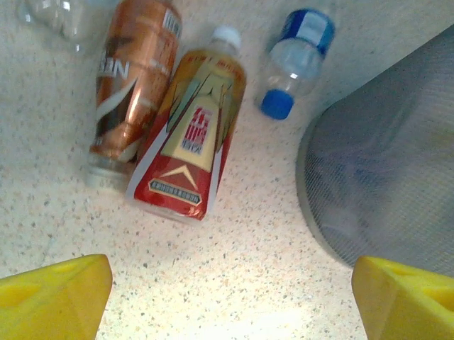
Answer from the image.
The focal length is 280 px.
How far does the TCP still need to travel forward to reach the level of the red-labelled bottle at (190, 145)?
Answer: Roughly 123 mm
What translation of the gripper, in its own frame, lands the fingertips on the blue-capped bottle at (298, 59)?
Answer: Right 66 mm, up 46 mm, forward 230 mm
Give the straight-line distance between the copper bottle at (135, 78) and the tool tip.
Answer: Roughly 173 mm
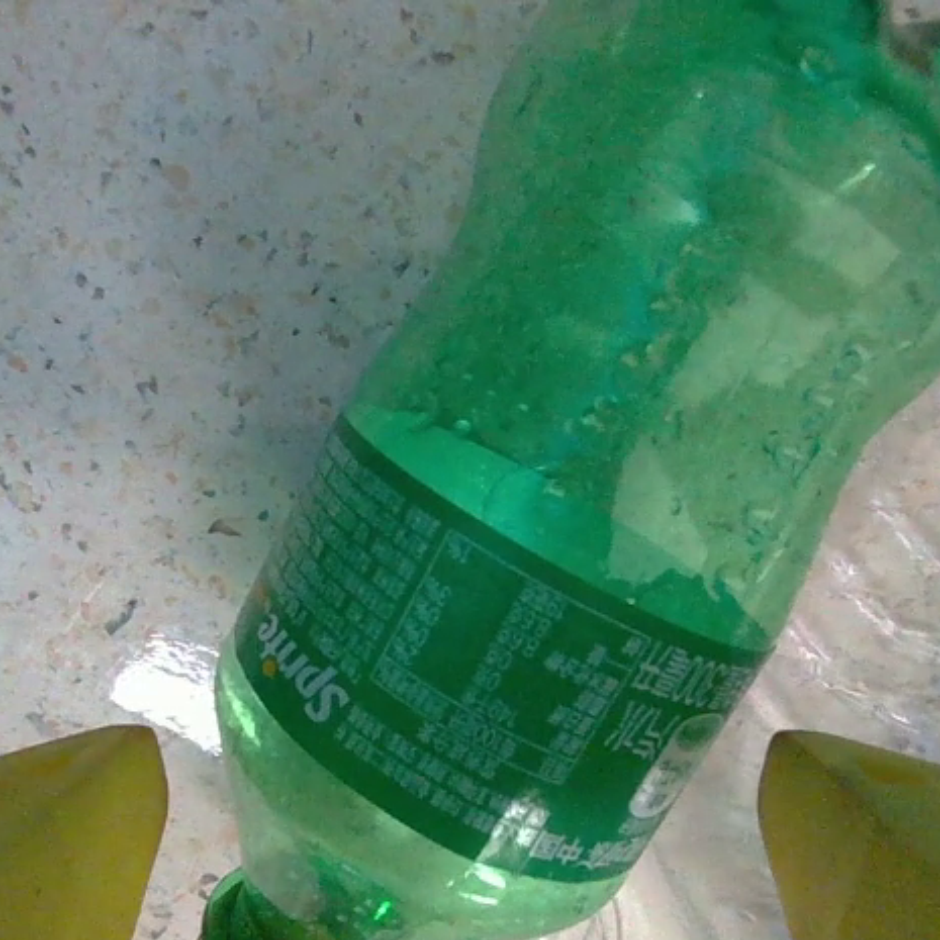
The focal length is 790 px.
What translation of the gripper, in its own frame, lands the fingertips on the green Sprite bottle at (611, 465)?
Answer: Right 15 mm, up 39 mm, forward 4 mm
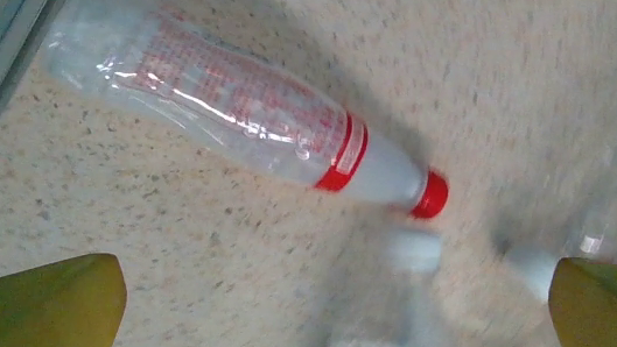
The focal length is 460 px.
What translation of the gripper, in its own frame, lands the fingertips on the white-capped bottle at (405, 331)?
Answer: Right 42 mm, down 162 mm, forward 112 mm
